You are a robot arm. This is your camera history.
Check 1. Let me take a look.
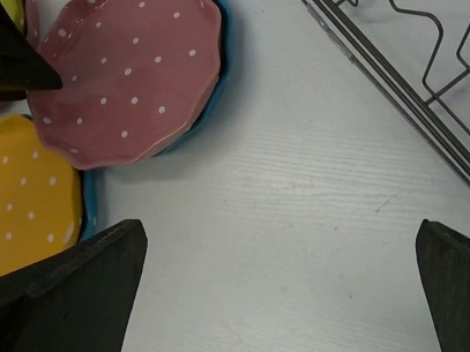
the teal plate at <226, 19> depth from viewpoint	39.2 cm
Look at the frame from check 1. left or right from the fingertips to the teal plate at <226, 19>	Left
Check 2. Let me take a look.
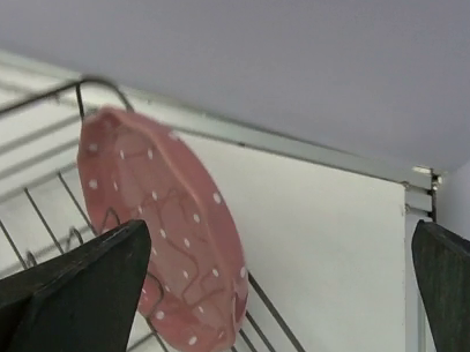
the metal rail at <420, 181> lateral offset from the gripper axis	17.3 cm to the right
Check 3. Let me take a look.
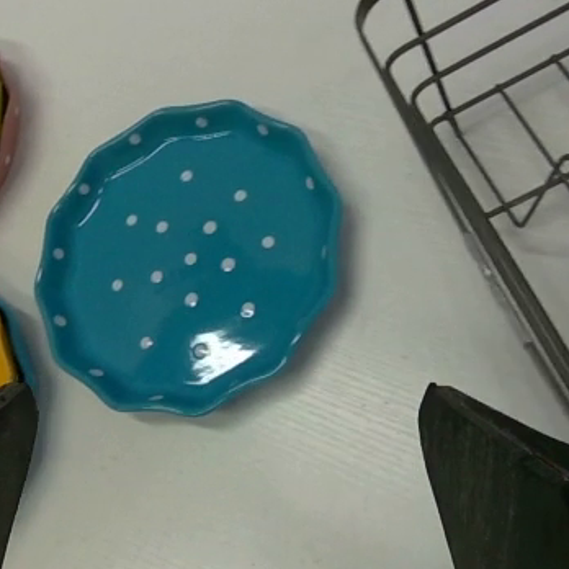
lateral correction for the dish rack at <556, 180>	Right
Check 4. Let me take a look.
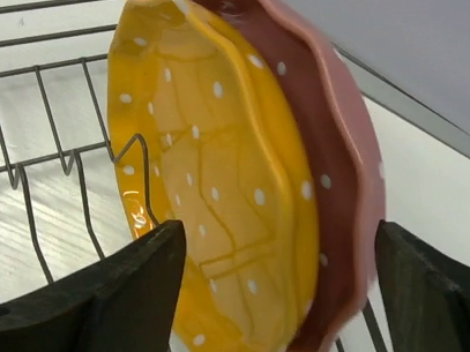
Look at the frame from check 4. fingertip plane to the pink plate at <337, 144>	3.5 cm
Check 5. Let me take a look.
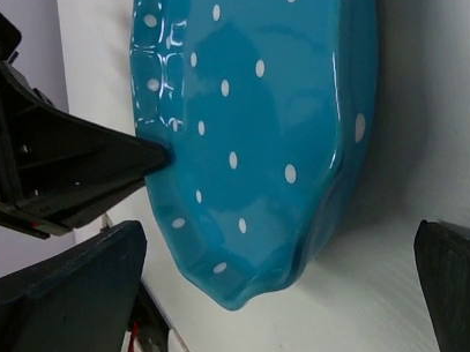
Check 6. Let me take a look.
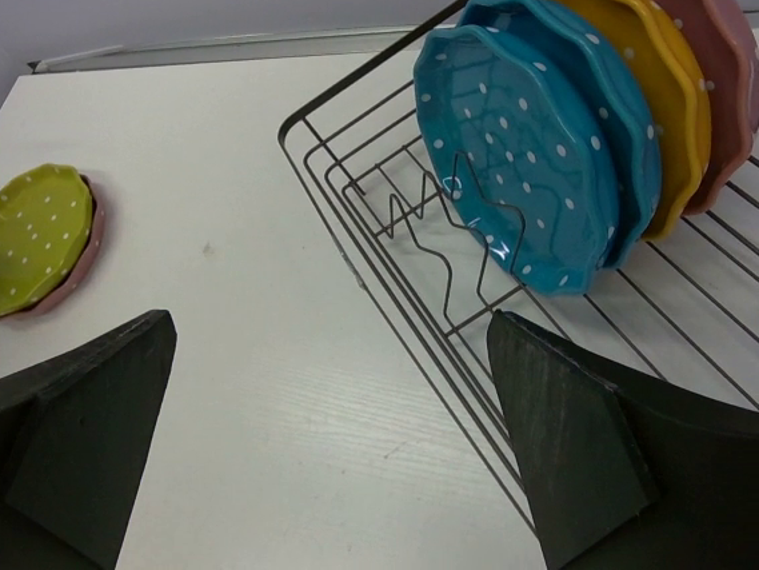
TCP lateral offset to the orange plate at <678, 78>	17.3 cm to the right
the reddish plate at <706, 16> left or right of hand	Right
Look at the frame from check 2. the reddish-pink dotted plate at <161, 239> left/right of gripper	Left
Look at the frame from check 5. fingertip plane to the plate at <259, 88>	6.9 cm
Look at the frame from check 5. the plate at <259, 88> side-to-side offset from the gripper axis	0.8 cm to the left
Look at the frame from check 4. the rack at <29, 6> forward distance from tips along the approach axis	19.9 cm
